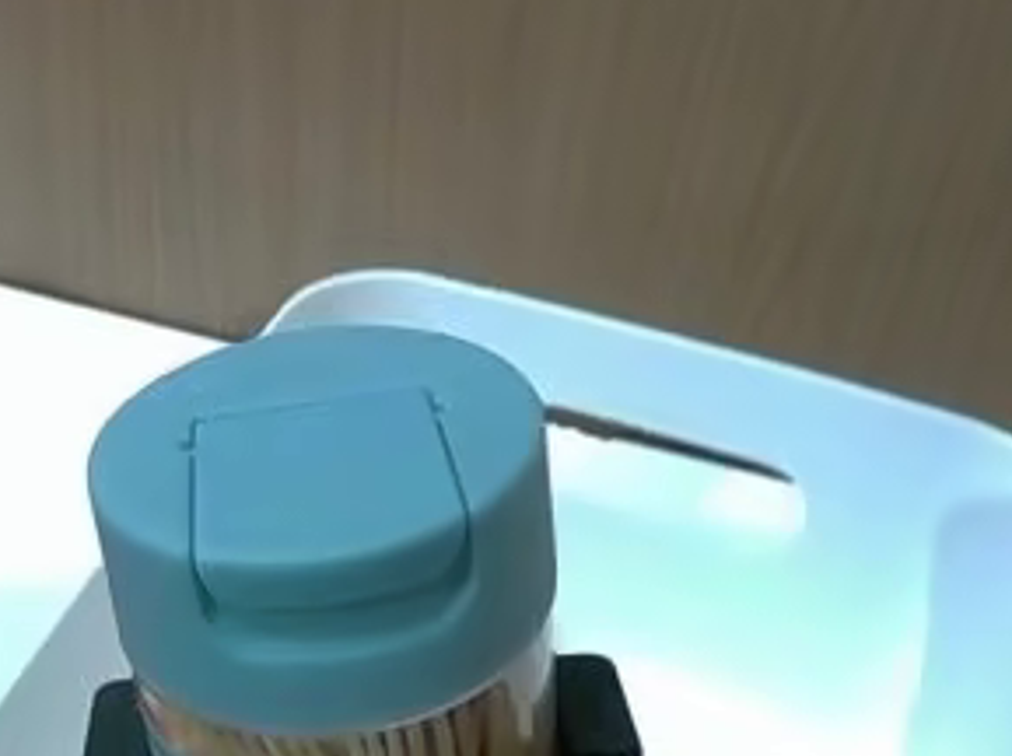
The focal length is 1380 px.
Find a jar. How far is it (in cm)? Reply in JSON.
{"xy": [320, 498], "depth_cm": 12.8}
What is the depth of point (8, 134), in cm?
49.9
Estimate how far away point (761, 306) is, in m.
0.436
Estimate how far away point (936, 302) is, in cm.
41.5
